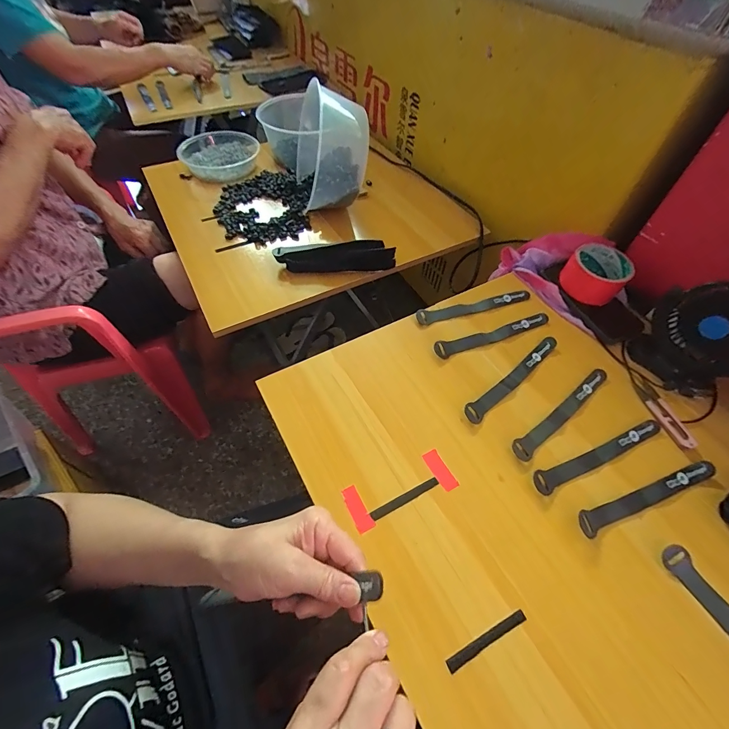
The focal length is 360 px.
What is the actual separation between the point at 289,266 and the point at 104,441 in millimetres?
805

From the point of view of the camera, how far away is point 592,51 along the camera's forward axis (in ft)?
1.787

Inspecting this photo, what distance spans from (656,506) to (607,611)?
136 mm

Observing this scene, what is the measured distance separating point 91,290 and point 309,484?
0.604m

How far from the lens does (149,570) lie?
1.024 feet

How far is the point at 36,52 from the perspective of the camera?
0.847 m

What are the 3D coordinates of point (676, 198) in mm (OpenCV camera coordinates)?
(446, -237, 514)

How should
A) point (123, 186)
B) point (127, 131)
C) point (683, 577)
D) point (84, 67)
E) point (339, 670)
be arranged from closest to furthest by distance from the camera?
point (339, 670) < point (683, 577) < point (84, 67) < point (127, 131) < point (123, 186)

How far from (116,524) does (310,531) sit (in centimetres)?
19.1

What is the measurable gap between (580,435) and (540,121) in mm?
581

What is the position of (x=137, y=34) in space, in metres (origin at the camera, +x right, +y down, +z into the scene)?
(-0.749, -1.091, 1.189)

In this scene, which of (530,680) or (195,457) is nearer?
(530,680)

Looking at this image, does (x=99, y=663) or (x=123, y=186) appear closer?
(x=99, y=663)

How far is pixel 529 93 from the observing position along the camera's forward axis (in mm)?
637

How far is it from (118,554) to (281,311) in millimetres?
422

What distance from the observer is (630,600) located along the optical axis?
34.0 centimetres

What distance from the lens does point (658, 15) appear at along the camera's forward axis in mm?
431

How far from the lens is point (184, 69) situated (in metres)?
1.079

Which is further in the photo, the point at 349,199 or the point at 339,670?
the point at 349,199

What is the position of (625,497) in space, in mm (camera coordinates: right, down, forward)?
(292, 148, 402)

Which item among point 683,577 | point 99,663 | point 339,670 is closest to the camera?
point 339,670

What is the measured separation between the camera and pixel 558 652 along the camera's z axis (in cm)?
32.0

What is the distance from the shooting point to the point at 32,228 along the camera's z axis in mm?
635
